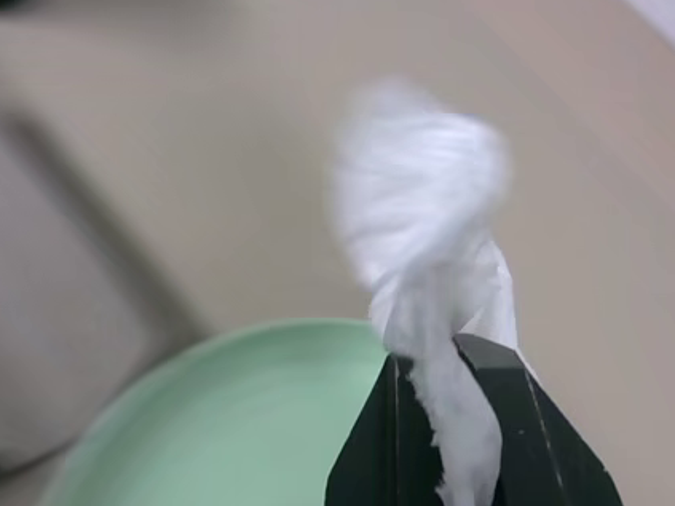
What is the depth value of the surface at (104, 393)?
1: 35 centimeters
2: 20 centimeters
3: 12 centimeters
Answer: 2
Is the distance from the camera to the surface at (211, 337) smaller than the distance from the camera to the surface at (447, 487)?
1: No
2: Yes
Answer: 1
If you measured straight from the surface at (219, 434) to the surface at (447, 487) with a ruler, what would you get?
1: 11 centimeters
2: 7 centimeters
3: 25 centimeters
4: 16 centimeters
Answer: 4
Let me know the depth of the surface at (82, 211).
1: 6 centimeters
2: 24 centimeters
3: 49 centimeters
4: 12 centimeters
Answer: 2
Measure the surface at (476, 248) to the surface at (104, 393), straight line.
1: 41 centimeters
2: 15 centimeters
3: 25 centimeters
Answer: 2
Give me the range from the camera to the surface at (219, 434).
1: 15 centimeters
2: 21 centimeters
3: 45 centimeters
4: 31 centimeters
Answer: 2
